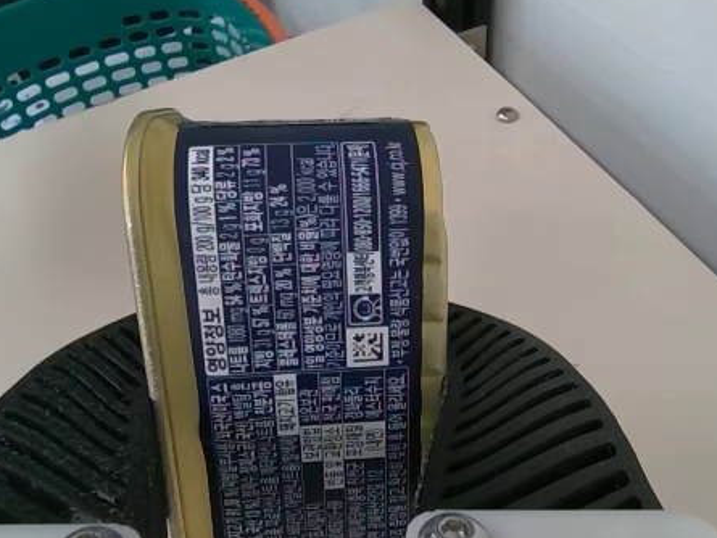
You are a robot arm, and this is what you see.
(1) Compute the depth of the spot at column 675, row 469 in camera coordinates. Use centimeters. Digits only.
Solution: 25.7
(2) Compute the depth of the spot at column 47, row 537 in camera coordinates. Use centimeters. Digits only.
Solution: 6.1
(3) Compute the depth of the spot at column 84, row 26 in camera coordinates. Use centimeters. Digits only.
Solution: 70.4
(4) Compute the depth of the spot at column 495, row 524 in camera coordinates. Use centimeters. Digits only.
Solution: 6.3
(5) Compute the depth of the spot at column 116, row 479 in camera coordinates. Use centimeters. Digits only.
Solution: 7.7
(6) Compute the depth of the spot at column 302, row 145 in camera coordinates. Use centimeters. Digits only.
Solution: 9.2
